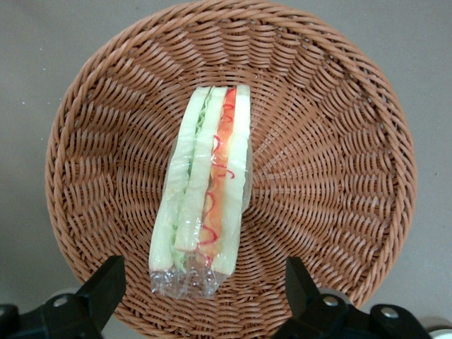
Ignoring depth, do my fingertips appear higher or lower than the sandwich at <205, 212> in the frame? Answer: lower
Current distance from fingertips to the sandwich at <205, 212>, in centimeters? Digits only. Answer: 3.0
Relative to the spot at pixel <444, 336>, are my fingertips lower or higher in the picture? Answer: higher
